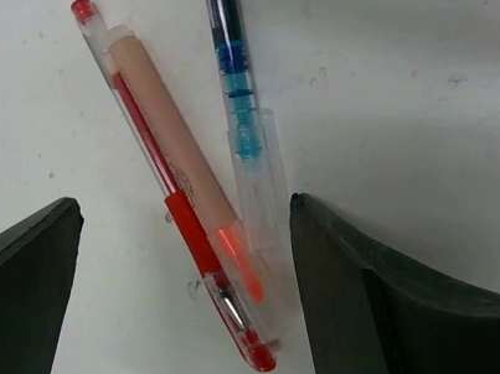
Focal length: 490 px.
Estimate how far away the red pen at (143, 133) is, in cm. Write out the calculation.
Physical span ≈ 15.2 cm
Edges: (76, 0), (264, 370)
Span in pixels = √((264 - 76)² + (370 - 0)²) = 415 px
Depth = focal length × physical span / span in pixels = 490 × 15.2 / 415 = 17.9 cm
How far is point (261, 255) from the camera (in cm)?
16.1
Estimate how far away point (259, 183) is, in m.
0.158
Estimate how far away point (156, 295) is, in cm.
19.3
